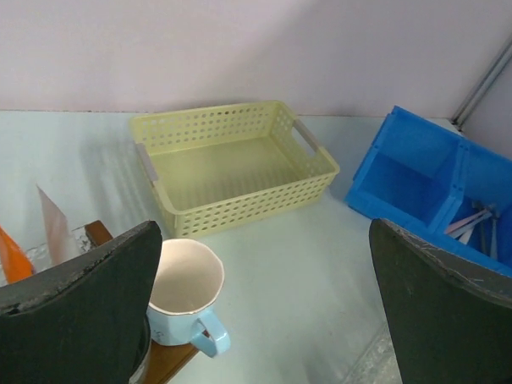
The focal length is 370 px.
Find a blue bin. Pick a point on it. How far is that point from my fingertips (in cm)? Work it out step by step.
Where the fingertips would meet: pixel (263, 228), depth: about 14.9 cm
Blue bin: pixel (405, 191), depth: about 73.3 cm
Forward = object depth - fingertip depth = 73.3 - 14.9 = 58.4 cm
Right of the fingertips: about 28.1 cm
Down from the fingertips: about 0.1 cm
Straight-line distance = sqrt(forward^2 + right^2 + down^2) = sqrt(58.4^2 + 28.1^2 + 0.1^2) = 64.8 cm
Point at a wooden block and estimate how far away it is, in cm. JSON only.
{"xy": [171, 358], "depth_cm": 40.0}
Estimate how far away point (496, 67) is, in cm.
91.8
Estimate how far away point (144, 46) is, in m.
0.645
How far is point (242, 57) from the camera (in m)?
0.717
